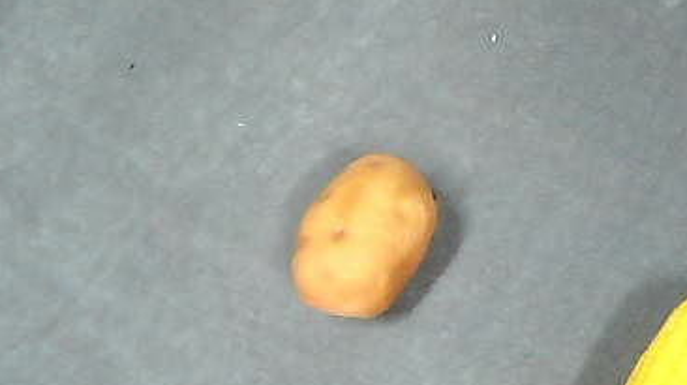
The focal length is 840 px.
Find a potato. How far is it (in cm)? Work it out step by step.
Pixel: (365, 235)
Endpoints: (315, 306), (412, 168)
Span in the image = sqrt((412 - 315)^2 + (306 - 168)^2) = 169 px
True span: about 8.6 cm
Distance = focal length * true span / span in the image = 840 * 8.6 / 169 = 42.7 cm
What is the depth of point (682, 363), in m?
0.372
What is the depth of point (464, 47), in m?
0.511
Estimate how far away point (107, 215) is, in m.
0.498
